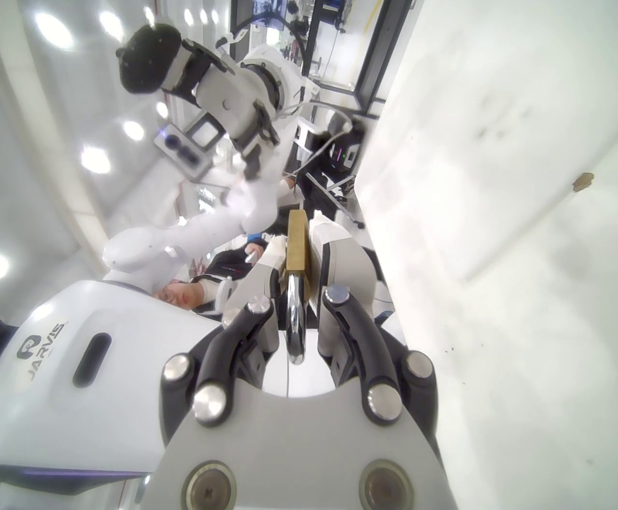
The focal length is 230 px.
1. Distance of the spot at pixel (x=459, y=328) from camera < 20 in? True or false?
True
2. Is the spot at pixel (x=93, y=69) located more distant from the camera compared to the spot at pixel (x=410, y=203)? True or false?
True
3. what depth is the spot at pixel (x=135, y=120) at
148.2 in
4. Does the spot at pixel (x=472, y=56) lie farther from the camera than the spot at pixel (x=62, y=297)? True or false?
False
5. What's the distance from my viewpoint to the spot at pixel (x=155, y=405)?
11.2 in
